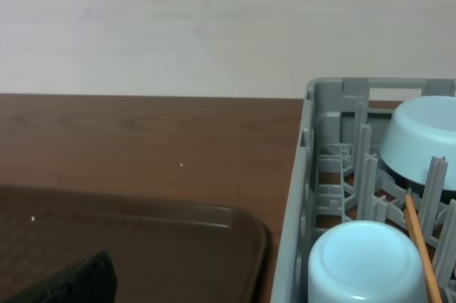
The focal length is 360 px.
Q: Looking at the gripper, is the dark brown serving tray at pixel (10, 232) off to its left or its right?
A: Left, judging by the image.
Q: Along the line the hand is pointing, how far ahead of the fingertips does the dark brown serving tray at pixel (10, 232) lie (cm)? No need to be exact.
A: Still 21 cm.
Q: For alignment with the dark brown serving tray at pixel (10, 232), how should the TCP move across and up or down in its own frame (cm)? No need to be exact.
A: It's 27 cm to the left and 15 cm down in the gripper's frame.
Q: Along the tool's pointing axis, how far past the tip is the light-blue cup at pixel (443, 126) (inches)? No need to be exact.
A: About 9 in.
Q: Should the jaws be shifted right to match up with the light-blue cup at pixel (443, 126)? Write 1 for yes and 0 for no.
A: 1
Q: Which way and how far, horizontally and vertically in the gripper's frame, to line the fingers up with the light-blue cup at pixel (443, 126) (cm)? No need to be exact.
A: The sideways and vertical offset from the gripper's axis to the light-blue cup at pixel (443, 126) is 14 cm to the right and 4 cm down.
